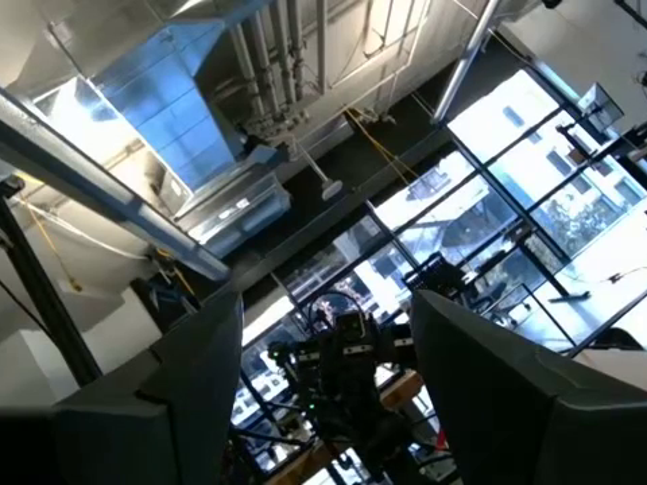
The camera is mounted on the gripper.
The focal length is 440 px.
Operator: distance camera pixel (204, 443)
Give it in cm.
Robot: 7 centimeters.
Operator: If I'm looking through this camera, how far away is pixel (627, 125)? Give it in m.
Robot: 3.81 meters.
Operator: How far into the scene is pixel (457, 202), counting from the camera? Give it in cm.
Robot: 454 centimeters.
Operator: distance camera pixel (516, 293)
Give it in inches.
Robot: 168 inches.
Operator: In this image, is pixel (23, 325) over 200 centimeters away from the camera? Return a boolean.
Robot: True
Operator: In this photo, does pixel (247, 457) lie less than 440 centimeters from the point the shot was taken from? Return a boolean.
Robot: True
